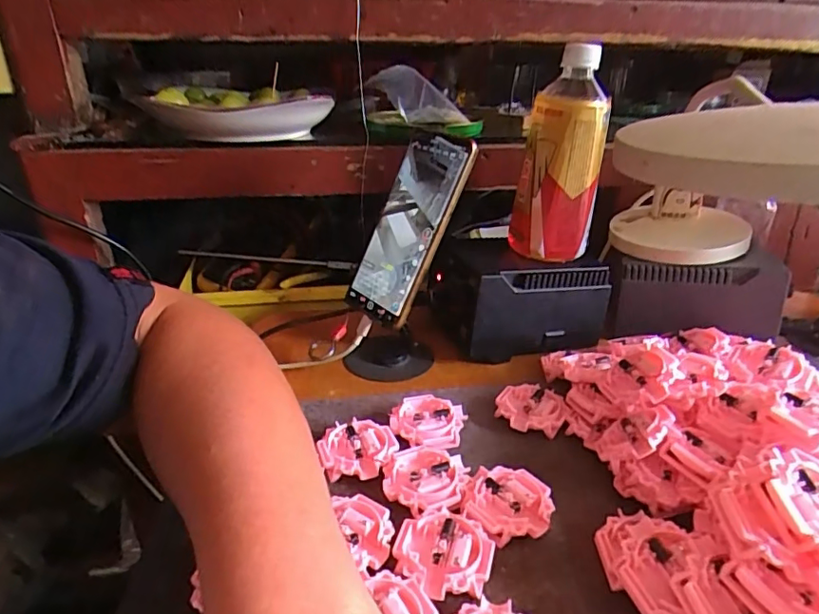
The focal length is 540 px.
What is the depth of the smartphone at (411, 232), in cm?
45.7
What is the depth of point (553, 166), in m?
0.46
